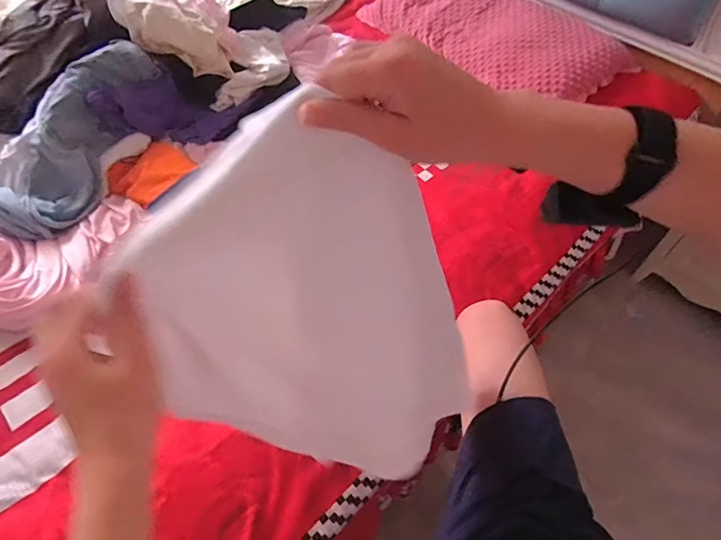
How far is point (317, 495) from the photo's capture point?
2.181 ft

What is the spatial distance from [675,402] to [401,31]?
121.3 cm

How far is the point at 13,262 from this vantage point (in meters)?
0.825

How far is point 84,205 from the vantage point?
888mm

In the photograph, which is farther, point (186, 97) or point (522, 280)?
point (186, 97)

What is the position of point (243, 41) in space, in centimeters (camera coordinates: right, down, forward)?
(-27.2, -53.3, 109.4)

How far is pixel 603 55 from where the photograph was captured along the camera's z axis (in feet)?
3.631

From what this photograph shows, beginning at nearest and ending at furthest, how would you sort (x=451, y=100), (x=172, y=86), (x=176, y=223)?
(x=451, y=100)
(x=176, y=223)
(x=172, y=86)

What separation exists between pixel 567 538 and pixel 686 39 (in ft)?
3.964

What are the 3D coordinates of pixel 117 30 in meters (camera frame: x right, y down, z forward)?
(-0.489, -0.484, 0.960)

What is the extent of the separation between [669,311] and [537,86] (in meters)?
0.728

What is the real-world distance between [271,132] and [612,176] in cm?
22.3

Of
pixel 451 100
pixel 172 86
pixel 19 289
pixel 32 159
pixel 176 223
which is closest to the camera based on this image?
pixel 451 100

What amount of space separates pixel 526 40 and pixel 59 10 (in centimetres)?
105.6

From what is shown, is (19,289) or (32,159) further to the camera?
(32,159)

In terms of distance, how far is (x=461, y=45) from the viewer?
4.043 ft

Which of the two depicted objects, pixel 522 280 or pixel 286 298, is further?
pixel 522 280

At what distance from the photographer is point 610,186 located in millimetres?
307

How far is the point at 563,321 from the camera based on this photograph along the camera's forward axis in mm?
1227

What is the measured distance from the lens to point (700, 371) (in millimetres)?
1178

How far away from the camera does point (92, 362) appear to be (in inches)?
12.57

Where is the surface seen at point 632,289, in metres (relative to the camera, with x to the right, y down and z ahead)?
(0.785, 0.055, 1.326)
